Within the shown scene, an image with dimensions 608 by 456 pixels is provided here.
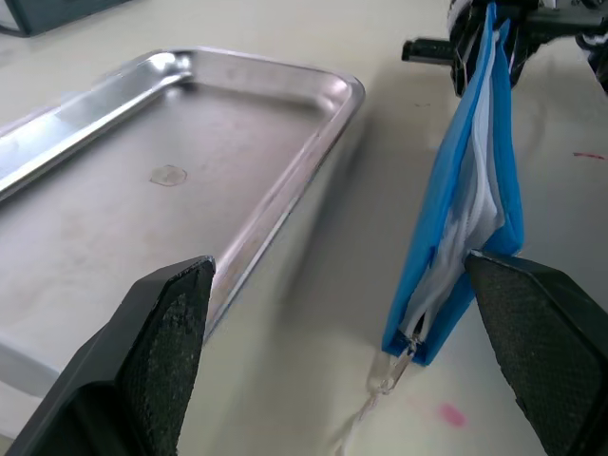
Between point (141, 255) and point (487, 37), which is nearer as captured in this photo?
point (487, 37)

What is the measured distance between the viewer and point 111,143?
0.296m

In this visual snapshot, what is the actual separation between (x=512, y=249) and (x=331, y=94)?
0.239 meters

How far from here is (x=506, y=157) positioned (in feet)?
0.402

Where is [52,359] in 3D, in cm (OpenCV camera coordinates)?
(-11.2, 5.8, 16.3)

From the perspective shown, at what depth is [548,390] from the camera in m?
0.069

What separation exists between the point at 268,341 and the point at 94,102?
0.822 feet

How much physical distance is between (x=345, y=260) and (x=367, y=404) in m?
0.072

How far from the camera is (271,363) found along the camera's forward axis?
0.523 ft

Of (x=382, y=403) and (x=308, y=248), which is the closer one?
(x=382, y=403)

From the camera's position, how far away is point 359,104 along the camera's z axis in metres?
0.276

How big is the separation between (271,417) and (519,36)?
254mm

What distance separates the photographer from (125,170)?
27.0 cm

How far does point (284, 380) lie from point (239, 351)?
2.4cm

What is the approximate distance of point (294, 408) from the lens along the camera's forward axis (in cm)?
14.6

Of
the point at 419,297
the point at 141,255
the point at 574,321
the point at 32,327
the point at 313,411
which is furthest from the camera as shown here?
the point at 141,255

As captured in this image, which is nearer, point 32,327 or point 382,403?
point 382,403

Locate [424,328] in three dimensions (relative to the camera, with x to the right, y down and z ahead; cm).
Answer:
(4.3, 3.6, 13.5)

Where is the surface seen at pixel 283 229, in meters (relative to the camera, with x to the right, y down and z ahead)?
(-0.013, 0.001, 0.215)

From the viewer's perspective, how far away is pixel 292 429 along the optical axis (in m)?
0.141

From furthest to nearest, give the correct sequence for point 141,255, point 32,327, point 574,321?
point 141,255
point 32,327
point 574,321

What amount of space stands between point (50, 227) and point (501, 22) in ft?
0.994

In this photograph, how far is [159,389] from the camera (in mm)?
66
